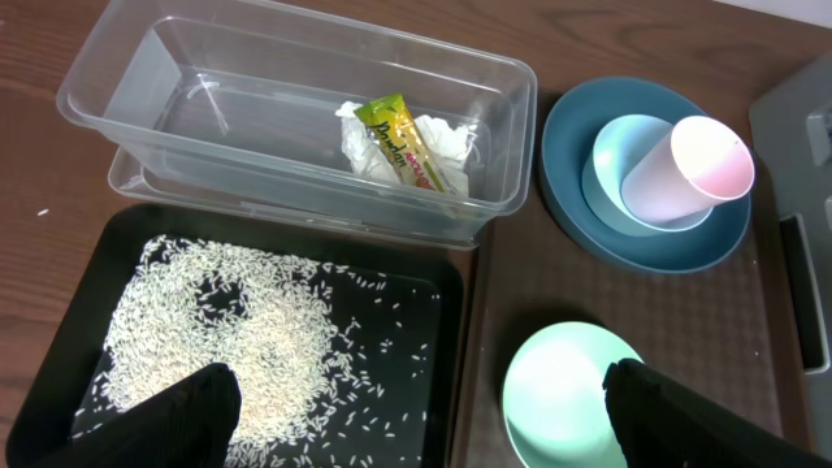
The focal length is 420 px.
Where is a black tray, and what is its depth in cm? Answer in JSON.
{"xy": [429, 313], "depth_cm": 35.3}
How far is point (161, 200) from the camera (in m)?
0.357
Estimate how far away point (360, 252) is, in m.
0.352
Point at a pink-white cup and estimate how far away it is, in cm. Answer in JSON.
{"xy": [668, 182], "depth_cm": 33.4}
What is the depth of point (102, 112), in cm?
30.2
